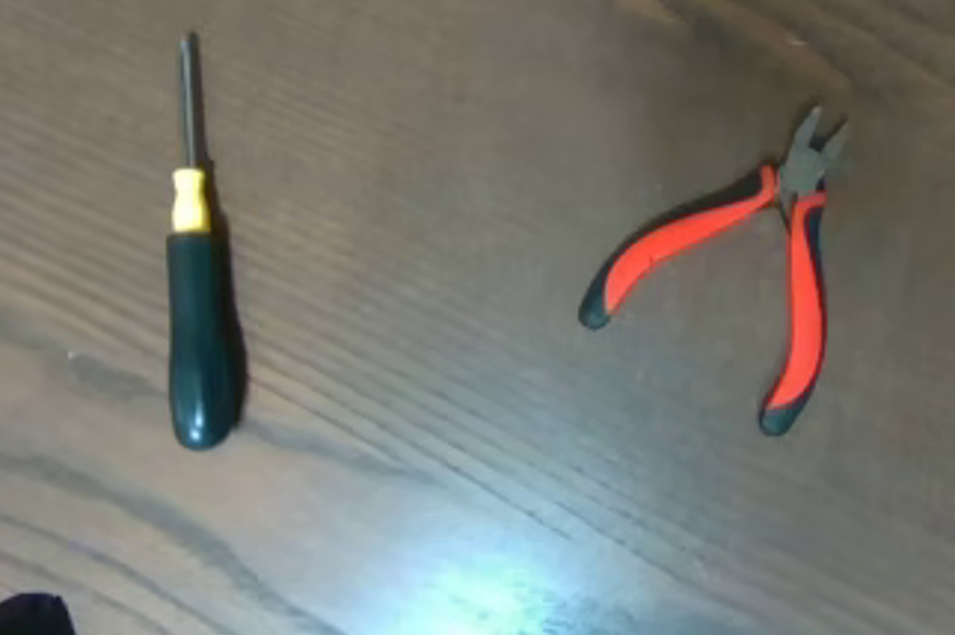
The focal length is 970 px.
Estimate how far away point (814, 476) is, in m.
0.330
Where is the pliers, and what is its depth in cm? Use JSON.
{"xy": [784, 185], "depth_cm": 32.7}
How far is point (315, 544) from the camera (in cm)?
34.8
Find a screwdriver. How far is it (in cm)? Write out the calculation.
Pixel: (203, 378)
Opposite edges: (197, 36), (205, 446)
Size in the image = sqrt((205 - 197)^2 + (446 - 36)^2) = 410 px
Actual size ≈ 15.2 cm
Depth = focal length * actual size / size in the image = 970 * 15.2 / 410 = 36.0 cm
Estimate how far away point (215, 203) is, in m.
0.355
